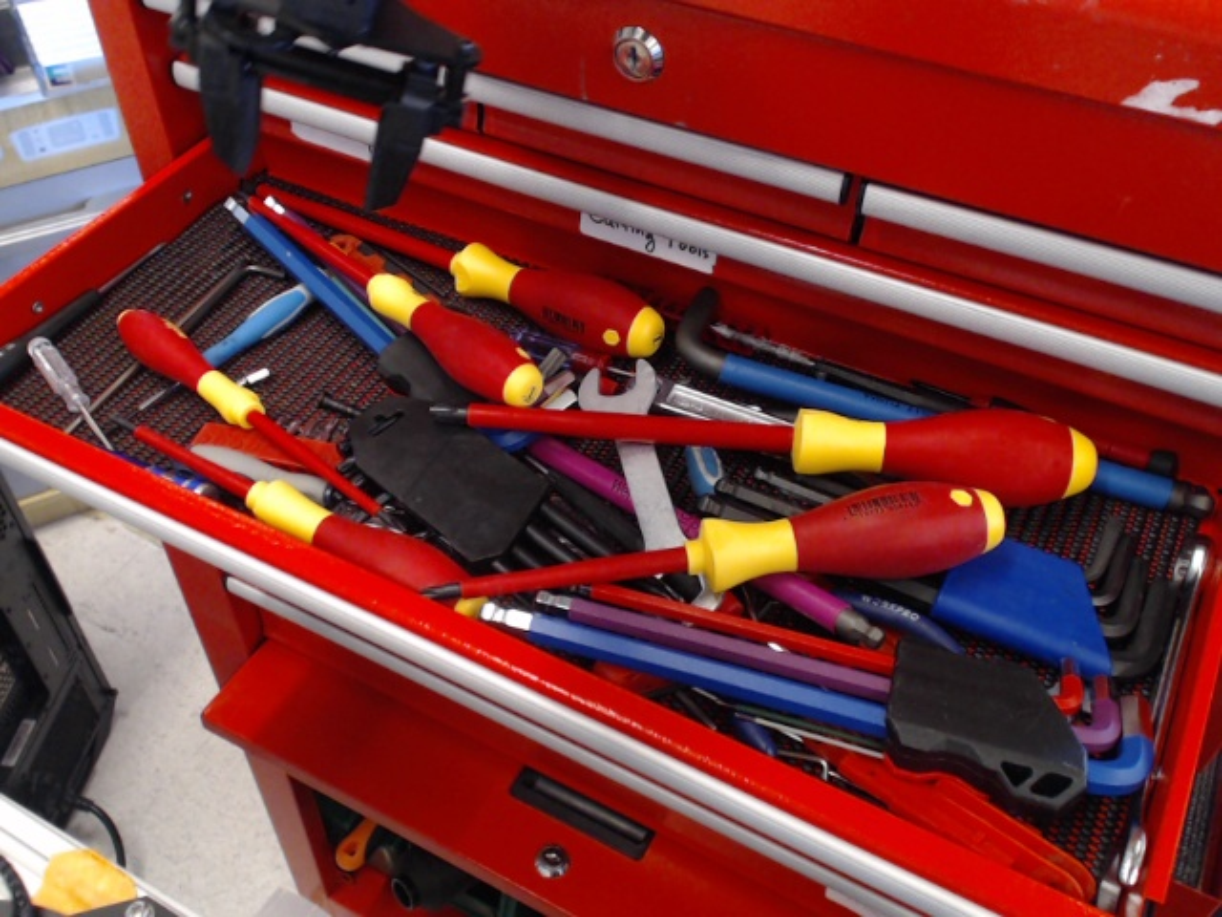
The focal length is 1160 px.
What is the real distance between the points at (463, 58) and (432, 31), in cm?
1.6
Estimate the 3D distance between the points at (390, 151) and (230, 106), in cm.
5.6
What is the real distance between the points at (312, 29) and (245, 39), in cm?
3.1
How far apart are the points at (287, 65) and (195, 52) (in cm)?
2.9
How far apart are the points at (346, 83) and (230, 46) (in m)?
0.039
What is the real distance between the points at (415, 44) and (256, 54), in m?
0.054
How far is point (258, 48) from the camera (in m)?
0.390
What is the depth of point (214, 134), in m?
0.405
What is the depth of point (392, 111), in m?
0.394
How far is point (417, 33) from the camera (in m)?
0.391
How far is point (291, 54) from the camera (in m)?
0.393
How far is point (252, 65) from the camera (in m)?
0.394
